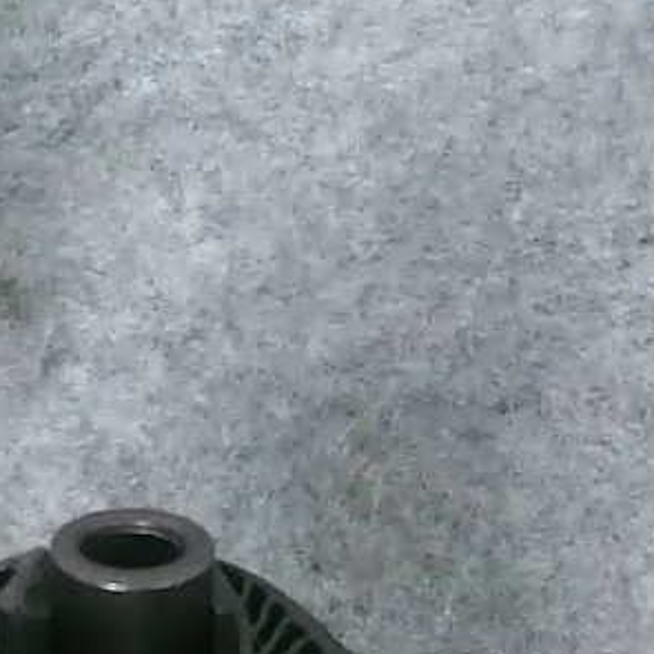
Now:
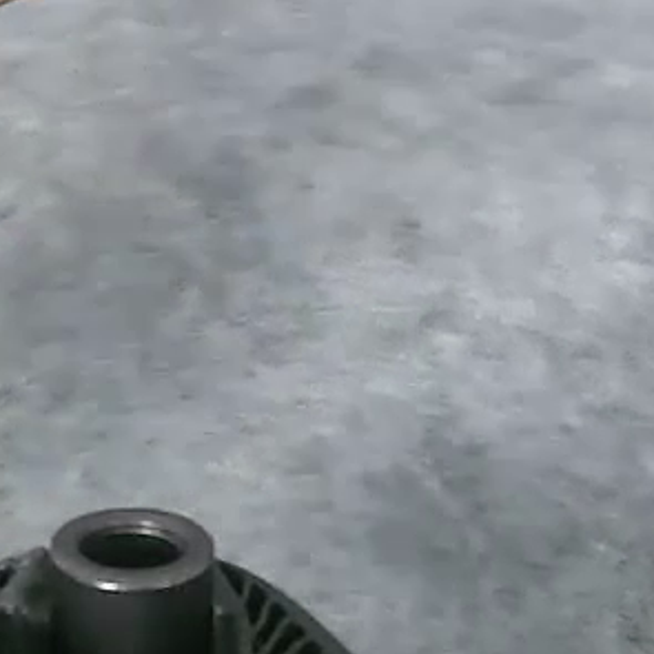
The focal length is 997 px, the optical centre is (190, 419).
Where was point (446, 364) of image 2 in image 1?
[81, 395]
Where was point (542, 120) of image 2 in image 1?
[87, 150]
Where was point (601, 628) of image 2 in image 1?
[288, 570]
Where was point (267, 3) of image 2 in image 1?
out of view
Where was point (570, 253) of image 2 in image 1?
[151, 256]
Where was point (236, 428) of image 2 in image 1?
out of view
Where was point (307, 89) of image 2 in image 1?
out of view
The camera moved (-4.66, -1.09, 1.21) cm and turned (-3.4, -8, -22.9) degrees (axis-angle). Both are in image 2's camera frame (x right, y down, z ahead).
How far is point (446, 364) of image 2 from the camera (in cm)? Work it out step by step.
Same point in image 1: (81, 395)
Lens distortion: small
Corrected for the turn = (81, 395) rotated by (3.4, 8, 22.9) degrees = (246, 324)
Shift in x = 246 - 446 = -200 px
Pixels from centre = 246 - 190 = 56 px
Depth = (focal length * move right - pixels from centre * move ahead) / shift = (997 * (-4.66) - 56 * 1.21) / (-200) = (-4646.02 - 67.76) / (-200) = -4713.78 / (-200) = 23.6 cm
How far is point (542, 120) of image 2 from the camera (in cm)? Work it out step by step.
Same point in image 1: (87, 150)
Lens distortion: small
Corrected for the turn = (87, 150) rotated by (3.4, 8, 22.9) degrees = (349, 94)
Shift in x = 349 - 542 = -193 px
Pixels from centre = 349 - 190 = 159 px
Depth = (focal length * move right - pixels from centre * move ahead) / shift = (997 * (-4.66) - 159 * 1.21) / (-193) = (-4646.02 - 192.39) / (-193) = -4838.41 / (-193) = 25.1 cm
